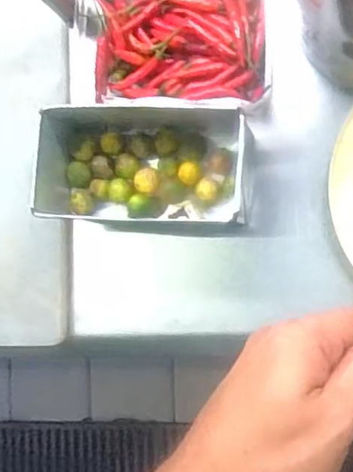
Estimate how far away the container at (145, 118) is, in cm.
48.1
